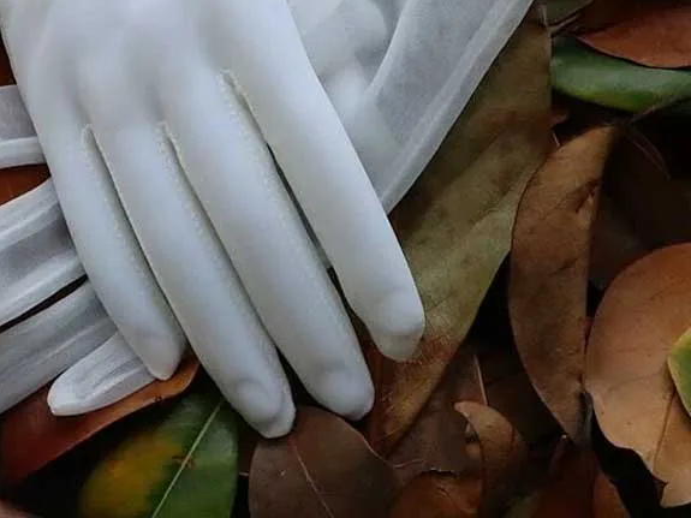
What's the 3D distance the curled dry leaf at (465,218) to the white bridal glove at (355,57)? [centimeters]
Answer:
5.4 cm
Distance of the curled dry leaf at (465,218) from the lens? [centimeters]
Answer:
53.9 cm
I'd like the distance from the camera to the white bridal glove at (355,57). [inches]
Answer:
21.5 in
